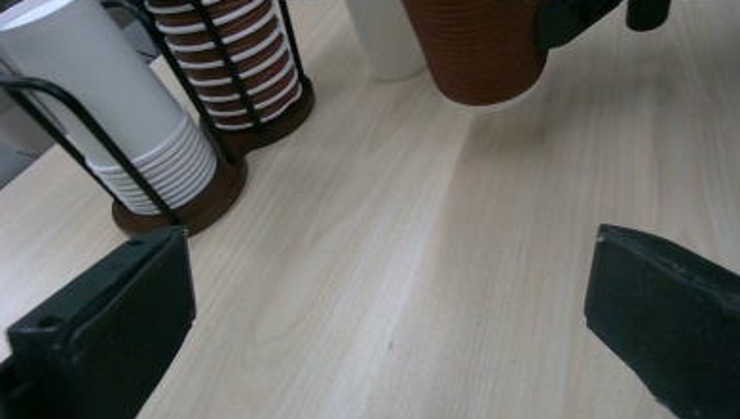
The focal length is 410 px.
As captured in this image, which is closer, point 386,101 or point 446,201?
point 446,201

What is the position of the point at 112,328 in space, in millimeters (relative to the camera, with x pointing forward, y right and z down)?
(61, -39, 18)

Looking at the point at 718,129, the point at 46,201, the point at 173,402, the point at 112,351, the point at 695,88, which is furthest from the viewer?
the point at 46,201

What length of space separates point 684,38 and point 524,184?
7.86 inches

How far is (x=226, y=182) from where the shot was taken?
11.83 inches

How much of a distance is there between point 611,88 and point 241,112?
0.912 feet

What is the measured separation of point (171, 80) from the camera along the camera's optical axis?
45.8 centimetres

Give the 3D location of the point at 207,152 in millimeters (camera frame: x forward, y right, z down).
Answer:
(302, -121, -42)

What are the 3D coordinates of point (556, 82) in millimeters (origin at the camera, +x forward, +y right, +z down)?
(320, 144, -98)

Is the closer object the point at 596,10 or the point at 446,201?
the point at 596,10

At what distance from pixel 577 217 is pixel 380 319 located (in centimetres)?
12.6

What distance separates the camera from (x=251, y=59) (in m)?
0.298

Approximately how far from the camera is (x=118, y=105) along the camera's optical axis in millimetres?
235

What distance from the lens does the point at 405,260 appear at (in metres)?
0.240

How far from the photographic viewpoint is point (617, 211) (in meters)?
0.235

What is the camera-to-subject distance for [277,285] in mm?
245

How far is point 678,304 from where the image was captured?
2.71 inches

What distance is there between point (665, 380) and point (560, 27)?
16.7 cm

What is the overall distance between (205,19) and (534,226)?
0.789 feet

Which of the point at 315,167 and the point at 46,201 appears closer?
the point at 315,167

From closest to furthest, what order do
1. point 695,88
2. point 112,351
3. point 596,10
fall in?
point 112,351
point 596,10
point 695,88

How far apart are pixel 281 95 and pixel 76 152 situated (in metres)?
0.149

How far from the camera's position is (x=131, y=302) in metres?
0.066
